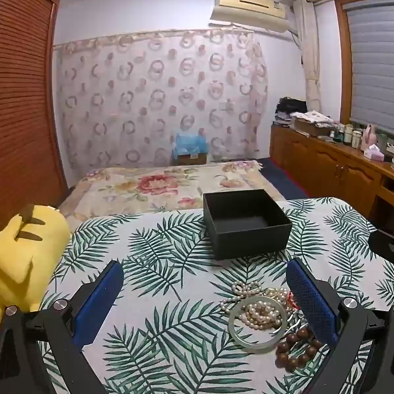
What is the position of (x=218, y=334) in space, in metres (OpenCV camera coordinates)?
(0.024, 0.162, 0.200)

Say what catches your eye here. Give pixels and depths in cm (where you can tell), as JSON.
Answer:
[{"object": "yellow plush toy", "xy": [24, 253]}, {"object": "leaf-print tablecloth", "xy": [153, 310], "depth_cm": 23.2}, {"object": "wooden sideboard", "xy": [337, 165], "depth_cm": 129.7}, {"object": "brown wooden bead bracelet", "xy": [296, 349]}, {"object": "pale jade bangle", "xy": [232, 329]}, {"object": "floral cover", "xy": [166, 184], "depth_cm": 125.0}]

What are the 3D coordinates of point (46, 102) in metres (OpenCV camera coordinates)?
(-0.914, -0.575, 0.869)

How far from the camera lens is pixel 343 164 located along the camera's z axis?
1238 millimetres

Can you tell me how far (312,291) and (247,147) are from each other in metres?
2.318

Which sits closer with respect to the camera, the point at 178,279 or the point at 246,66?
the point at 178,279

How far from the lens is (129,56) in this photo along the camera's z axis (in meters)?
1.626

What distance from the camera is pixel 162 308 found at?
0.234m

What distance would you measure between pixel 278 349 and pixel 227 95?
222.7 cm

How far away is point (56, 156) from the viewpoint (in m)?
1.062

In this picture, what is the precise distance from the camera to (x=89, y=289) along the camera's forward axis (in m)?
0.076

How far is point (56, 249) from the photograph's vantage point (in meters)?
0.519

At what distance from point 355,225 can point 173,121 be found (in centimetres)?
199.1

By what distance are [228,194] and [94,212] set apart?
0.787 m

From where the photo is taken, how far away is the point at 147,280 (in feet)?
0.910

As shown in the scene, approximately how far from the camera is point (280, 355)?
15.7 cm

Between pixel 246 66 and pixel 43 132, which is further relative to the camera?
pixel 246 66

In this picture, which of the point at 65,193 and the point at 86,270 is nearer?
the point at 86,270
